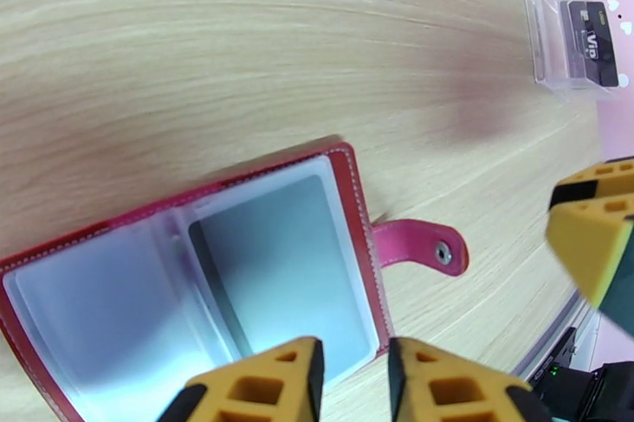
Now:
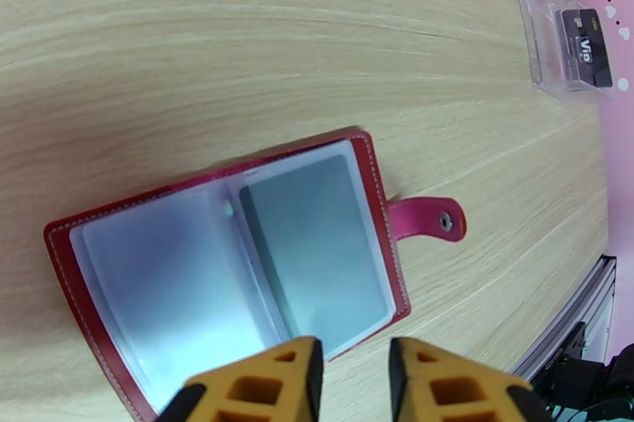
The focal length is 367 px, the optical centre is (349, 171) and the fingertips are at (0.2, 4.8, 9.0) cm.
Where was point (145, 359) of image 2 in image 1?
[96, 409]
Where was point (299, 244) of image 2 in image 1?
[264, 283]
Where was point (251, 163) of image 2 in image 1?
[204, 189]
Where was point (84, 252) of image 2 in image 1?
[20, 300]
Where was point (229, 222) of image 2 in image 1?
[178, 261]
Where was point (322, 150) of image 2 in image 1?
[293, 170]
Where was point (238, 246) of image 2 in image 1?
[191, 288]
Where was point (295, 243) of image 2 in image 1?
[260, 282]
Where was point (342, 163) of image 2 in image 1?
[317, 184]
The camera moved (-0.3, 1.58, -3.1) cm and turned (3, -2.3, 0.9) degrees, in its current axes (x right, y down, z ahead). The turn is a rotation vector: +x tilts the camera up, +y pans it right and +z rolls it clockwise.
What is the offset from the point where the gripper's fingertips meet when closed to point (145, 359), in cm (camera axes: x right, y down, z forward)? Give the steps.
In image 1: (96, 409)
Lens distortion: too large to triangulate
Depth ≈ 11.0 cm
Right of the camera ≈ -8.0 cm
Down from the camera ≈ 7.4 cm
From the fingertips = (right, down, depth) − fingertips = (-8.0, 7.4, 11.0) − (0.2, 4.8, 9.0) = (-8.2, 2.6, 2.0) cm
Between the fingers? no
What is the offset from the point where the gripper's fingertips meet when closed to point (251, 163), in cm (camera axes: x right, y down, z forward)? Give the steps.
In image 1: (204, 189)
Lens distortion: small
With the camera's turn undone = (204, 189) rotated by (-3, 2.3, -0.9) degrees = (221, 210)
Disparity in y = 210 − 163 = 47 px
Pixels from centre = 210 − 171 = 39 px
Depth = (focal length × move down − pixels from centre × move ahead) ÷ disparity = (367 × 1.58 − 39 × (-3.1)) ÷ 47 = (579.86 − (-120.9)) ÷ 47 = 700.76 ÷ 47 = 14.9 cm
Right of the camera = (x − centre x) × depth ÷ focal length = (251 − 349) × 14.9 ÷ 367 = -4.0 cm
Down from the camera = (y − centre y) × depth ÷ focal length = (163 − 171) × 14.9 ÷ 367 = -0.3 cm
From the fingertips = (right, down, depth) − fingertips = (-4.0, -0.3, 14.9) − (0.2, 4.8, 9.0) = (-4.2, -5.1, 5.9) cm
Between the fingers? no
